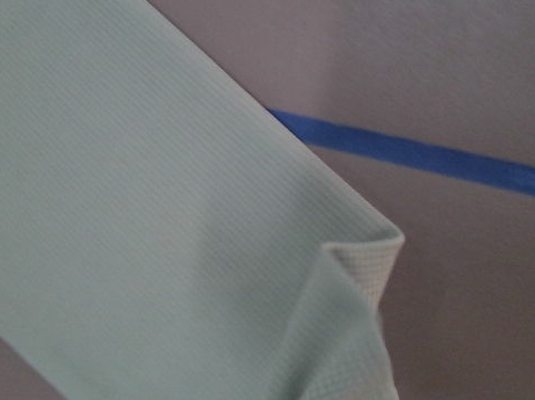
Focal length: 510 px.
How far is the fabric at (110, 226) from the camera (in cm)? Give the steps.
True size ≈ 14.4 cm
Edge pixels: (6, 341), (238, 86)
Size in the image = sqrt((238 - 6)^2 + (341 - 86)^2) = 345 px
Distance from the camera = focal length * true size / size in the image = 510 * 14.4 / 345 = 21.3 cm
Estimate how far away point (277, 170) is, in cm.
20.0
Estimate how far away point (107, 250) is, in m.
0.211
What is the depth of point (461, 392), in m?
0.183
